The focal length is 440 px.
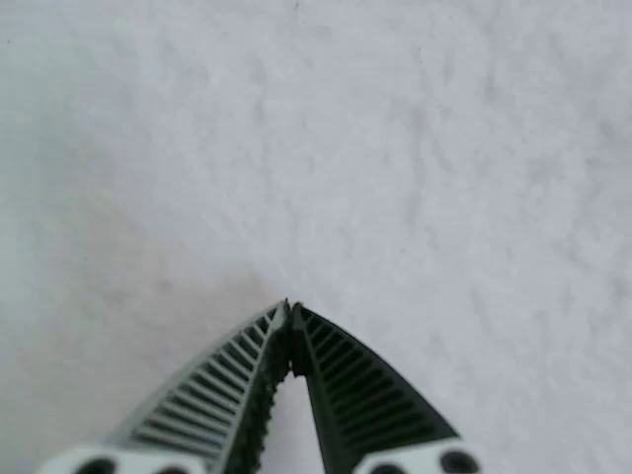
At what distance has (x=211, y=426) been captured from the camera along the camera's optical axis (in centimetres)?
8.5

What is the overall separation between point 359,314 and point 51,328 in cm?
9.8

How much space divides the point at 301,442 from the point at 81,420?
6.9cm

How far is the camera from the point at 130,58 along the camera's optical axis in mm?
153

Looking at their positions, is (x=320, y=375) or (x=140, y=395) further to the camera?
(x=140, y=395)

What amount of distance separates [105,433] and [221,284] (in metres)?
0.06

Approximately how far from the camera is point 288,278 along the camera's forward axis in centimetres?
13.7

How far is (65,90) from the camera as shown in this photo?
0.15m

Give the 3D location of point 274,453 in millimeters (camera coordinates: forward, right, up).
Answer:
(131, -12, -63)

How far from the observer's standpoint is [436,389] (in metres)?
0.13

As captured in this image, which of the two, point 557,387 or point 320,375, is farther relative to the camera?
point 557,387

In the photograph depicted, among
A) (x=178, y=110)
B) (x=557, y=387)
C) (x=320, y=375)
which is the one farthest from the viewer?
(x=178, y=110)

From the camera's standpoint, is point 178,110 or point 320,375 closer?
point 320,375

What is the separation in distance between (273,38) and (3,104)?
9.7cm

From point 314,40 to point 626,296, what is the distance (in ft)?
0.40

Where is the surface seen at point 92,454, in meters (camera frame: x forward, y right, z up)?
(0.073, -0.037, -0.036)

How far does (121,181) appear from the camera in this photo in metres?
0.15

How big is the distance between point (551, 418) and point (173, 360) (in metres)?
0.11

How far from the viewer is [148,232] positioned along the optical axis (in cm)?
14.4

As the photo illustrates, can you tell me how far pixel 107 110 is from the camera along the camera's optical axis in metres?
0.15

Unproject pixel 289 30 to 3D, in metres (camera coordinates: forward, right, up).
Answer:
(0.149, -0.009, 0.069)

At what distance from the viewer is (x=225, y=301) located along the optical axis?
13.9 cm

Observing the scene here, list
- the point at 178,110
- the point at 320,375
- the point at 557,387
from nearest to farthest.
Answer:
the point at 320,375 → the point at 557,387 → the point at 178,110
